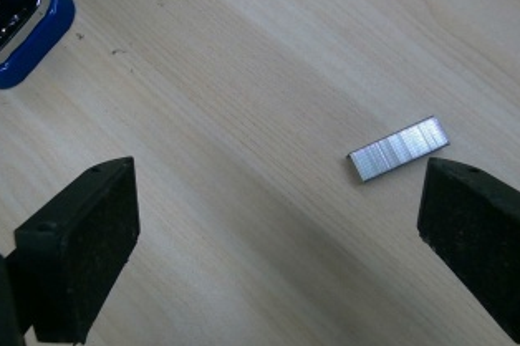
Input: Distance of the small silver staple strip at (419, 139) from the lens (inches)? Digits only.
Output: 5
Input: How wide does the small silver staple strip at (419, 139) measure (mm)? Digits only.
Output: 12
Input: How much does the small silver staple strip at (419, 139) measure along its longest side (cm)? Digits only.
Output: 4
